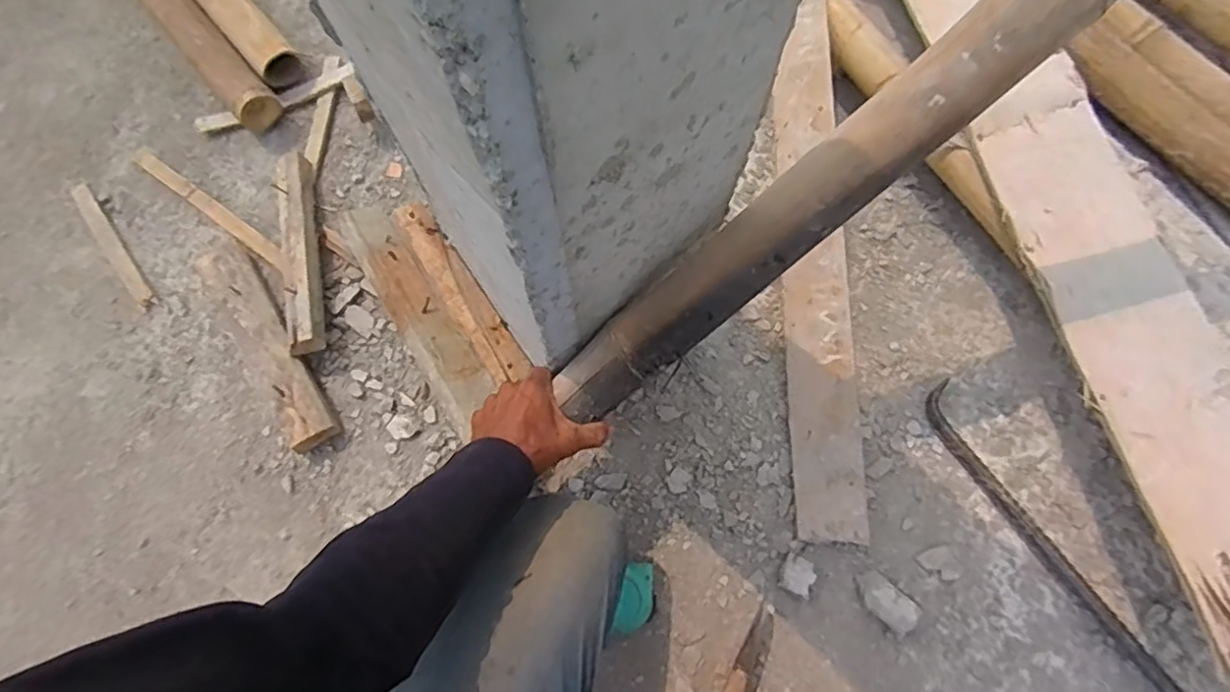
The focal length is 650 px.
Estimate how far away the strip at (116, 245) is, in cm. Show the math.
Opposite edges: (75, 185), (147, 305)
Physical size ~ 19.4 cm
Size in the image = sqrt((147 - 75)**2 + (305 - 185)**2) = 140 px
Depth = focal length * physical size / size in the image = 650 * 19.4 / 140 = 90.1 cm
